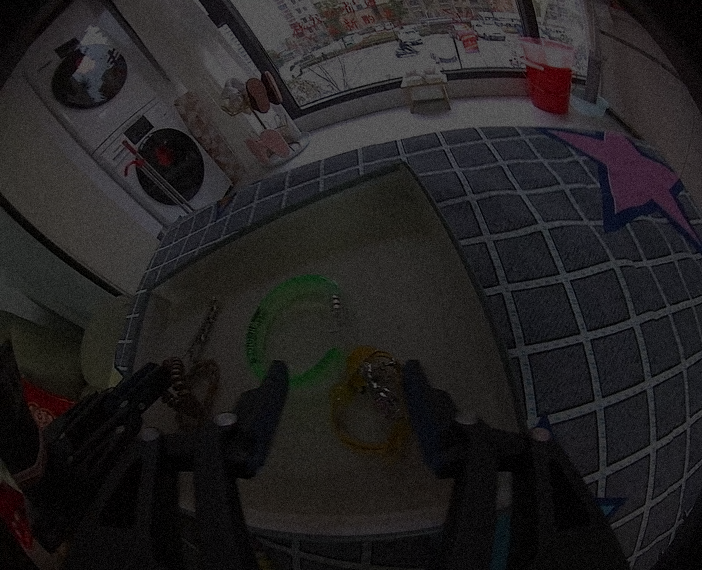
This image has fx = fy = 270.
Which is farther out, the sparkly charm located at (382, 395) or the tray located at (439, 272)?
The tray
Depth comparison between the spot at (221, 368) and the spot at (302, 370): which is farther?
The spot at (221, 368)
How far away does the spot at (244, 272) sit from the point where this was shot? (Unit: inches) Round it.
9 inches
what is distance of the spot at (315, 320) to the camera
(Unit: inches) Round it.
7 inches
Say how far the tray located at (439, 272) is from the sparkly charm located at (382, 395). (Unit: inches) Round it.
3 inches
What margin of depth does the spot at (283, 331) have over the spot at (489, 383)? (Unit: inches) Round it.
3 inches
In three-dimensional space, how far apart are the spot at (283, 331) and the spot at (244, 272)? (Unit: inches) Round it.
3 inches
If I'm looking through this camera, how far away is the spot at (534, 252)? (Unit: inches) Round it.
5 inches
